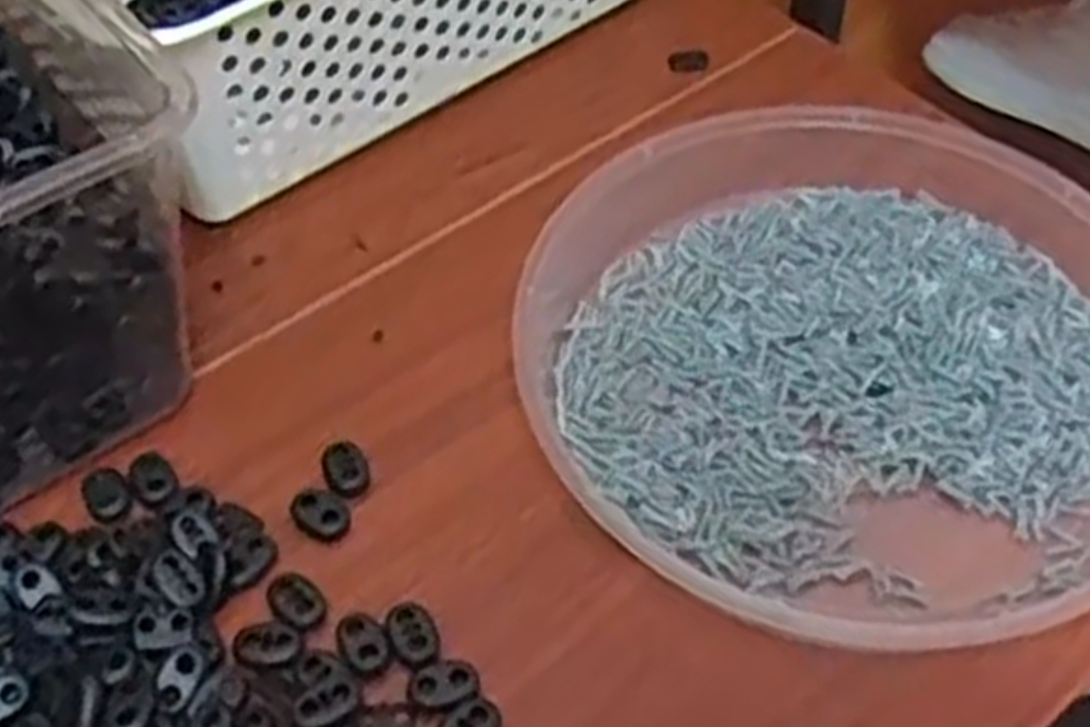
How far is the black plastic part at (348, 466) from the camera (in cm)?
49.3
